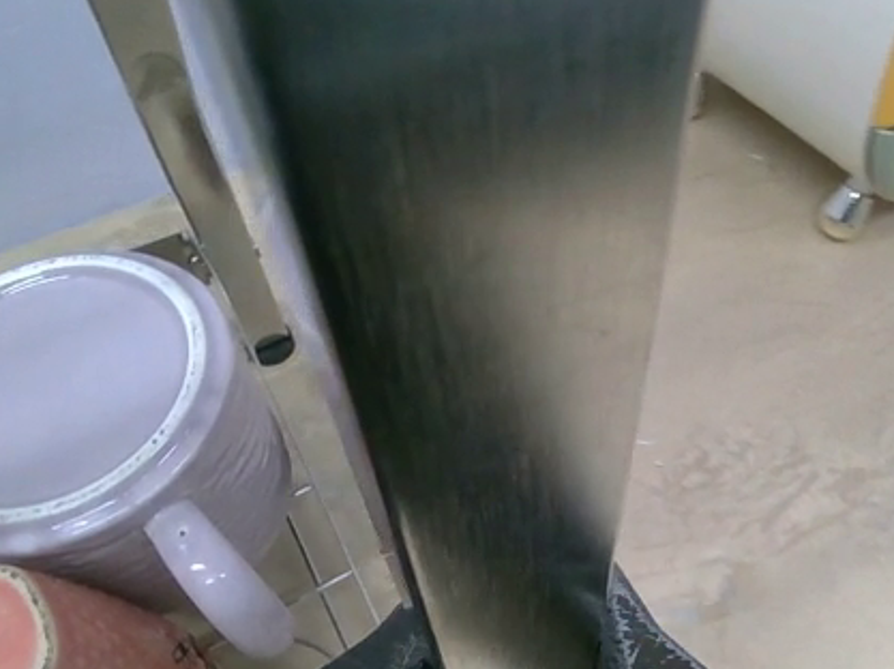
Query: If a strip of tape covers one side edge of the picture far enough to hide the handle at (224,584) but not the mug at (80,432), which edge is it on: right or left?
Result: right
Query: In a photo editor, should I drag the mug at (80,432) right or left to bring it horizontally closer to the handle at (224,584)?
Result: right
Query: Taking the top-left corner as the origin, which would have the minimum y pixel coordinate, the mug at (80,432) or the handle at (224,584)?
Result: the mug
